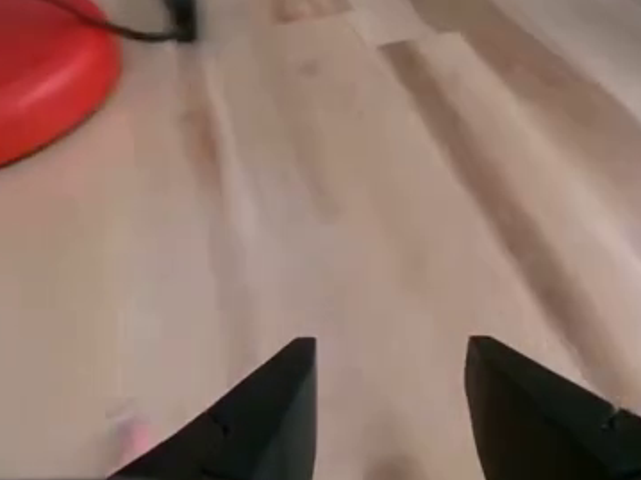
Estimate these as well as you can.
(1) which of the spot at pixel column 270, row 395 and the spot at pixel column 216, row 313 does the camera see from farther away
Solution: The spot at pixel column 216, row 313
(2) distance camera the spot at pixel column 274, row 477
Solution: 6.3 centimetres
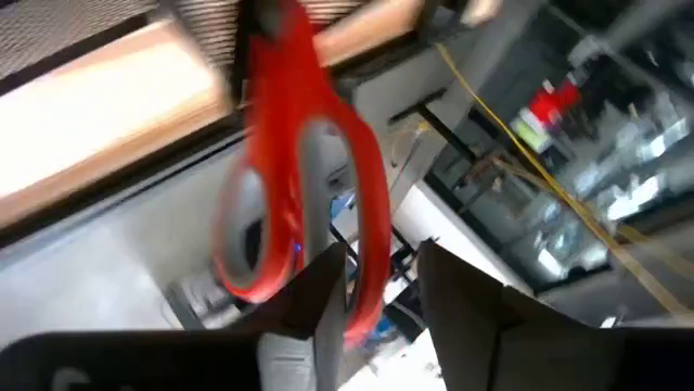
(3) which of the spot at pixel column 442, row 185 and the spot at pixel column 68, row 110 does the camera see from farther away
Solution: The spot at pixel column 442, row 185
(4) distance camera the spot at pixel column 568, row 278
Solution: 371.7 centimetres
